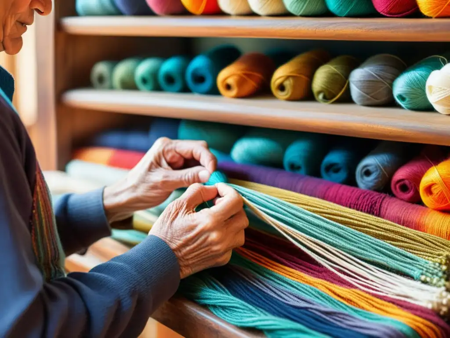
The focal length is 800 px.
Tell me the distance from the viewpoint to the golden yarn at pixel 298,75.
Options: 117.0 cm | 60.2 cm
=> 117.0 cm
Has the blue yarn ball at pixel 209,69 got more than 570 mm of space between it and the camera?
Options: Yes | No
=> Yes
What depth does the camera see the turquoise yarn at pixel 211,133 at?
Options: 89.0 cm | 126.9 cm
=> 126.9 cm
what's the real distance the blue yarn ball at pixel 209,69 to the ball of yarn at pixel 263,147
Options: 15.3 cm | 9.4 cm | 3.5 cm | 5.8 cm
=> 15.3 cm
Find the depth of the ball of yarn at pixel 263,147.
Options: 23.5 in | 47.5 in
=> 47.5 in
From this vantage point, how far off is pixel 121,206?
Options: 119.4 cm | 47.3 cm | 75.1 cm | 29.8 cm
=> 119.4 cm
